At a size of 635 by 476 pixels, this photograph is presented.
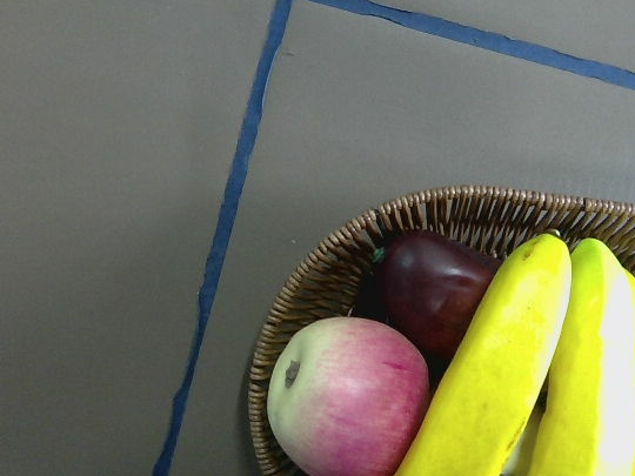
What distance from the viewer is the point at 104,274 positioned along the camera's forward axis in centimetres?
33.7

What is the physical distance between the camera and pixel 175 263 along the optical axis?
0.33m

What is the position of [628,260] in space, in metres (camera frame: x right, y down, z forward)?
(0.182, 0.013, 0.311)

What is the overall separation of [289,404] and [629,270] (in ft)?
0.70

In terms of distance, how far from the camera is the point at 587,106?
31.6 centimetres

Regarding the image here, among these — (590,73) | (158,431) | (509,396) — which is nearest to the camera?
(509,396)

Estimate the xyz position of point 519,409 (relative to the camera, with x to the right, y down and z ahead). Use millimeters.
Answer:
(83, 71, 222)

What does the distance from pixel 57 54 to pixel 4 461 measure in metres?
0.25

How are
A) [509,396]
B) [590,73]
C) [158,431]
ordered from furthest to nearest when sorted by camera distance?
1. [158,431]
2. [590,73]
3. [509,396]

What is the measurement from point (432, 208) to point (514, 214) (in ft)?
0.15

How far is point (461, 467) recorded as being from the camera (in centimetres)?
22.2

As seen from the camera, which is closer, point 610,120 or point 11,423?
point 610,120

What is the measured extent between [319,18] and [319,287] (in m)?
0.16

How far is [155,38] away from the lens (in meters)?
0.32

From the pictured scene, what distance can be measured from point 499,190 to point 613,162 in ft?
0.31

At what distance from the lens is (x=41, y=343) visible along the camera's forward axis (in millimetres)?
342

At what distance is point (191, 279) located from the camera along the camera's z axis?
1.097 ft

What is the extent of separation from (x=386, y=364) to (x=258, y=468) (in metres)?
0.14

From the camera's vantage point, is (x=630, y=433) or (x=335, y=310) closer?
(x=630, y=433)

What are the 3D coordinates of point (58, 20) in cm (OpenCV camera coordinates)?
(-15.2, -12.8, 32.4)

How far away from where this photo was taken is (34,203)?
1.097ft

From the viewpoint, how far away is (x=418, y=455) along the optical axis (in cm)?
22.7

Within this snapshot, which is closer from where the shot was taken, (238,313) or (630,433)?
(630,433)
